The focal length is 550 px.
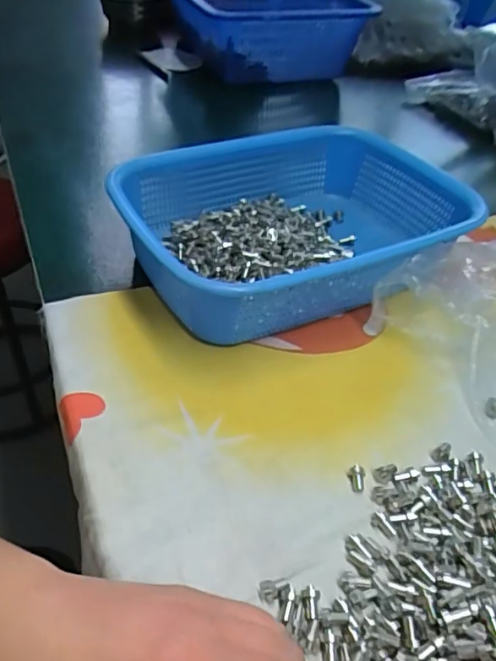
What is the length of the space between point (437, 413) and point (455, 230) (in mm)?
145

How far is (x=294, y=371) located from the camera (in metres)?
0.397

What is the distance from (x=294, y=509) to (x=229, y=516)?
39 millimetres

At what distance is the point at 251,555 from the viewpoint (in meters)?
0.294

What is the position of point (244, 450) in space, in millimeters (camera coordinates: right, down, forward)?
(-3, 76, 345)

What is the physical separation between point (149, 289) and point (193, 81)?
22.70 inches

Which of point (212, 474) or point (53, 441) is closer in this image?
point (212, 474)

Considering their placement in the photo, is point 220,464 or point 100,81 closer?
point 220,464

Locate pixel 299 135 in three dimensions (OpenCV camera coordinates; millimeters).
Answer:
(49, -191, 545)

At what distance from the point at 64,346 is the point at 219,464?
0.155 m

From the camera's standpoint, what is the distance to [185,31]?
941 mm

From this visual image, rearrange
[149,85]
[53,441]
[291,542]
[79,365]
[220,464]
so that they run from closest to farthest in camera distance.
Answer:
1. [291,542]
2. [220,464]
3. [79,365]
4. [149,85]
5. [53,441]

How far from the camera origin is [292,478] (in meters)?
0.336

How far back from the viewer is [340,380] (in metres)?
0.396

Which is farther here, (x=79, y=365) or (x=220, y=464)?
(x=79, y=365)

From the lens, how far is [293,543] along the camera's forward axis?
30.3 cm

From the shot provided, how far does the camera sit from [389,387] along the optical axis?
397 mm

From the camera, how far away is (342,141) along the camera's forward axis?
0.558 metres

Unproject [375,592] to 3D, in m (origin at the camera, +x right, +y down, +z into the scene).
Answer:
(0.065, 0.135, 0.286)

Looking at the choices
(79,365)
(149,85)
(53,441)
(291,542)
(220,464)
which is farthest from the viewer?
(53,441)

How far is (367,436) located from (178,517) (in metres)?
0.136

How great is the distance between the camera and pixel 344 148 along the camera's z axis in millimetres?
564

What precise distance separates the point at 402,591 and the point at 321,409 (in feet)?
0.404
